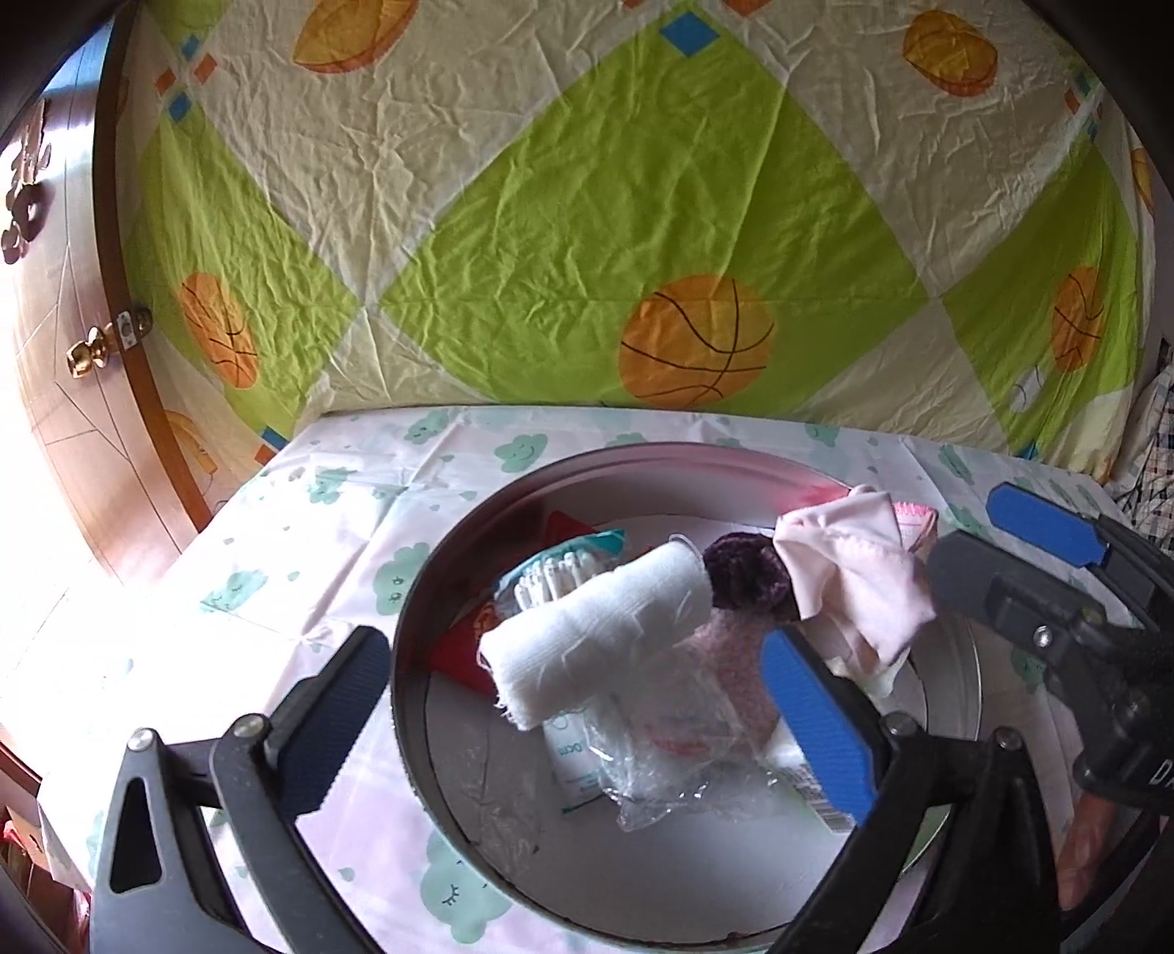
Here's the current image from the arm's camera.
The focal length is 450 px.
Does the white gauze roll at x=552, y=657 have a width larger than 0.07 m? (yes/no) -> no
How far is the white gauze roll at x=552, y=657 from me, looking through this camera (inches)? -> I'd say 5.0 in.
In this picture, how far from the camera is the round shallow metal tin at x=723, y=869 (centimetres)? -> Depth: 13.0 cm.
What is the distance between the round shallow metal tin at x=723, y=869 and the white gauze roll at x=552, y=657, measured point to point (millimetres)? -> roughly 125 mm
